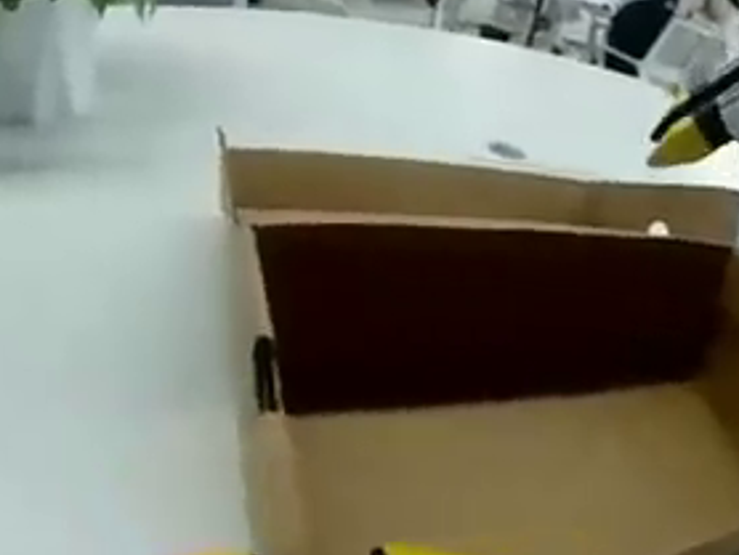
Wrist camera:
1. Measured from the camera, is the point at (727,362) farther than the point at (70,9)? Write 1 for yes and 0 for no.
0
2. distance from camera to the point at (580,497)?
~23.7 centimetres
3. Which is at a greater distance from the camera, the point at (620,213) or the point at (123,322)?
the point at (620,213)
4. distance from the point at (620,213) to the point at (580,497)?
~24.4 centimetres
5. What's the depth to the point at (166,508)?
~19.8 centimetres
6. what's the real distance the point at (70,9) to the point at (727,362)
~56.5 centimetres
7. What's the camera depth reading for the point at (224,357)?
~27.1 centimetres
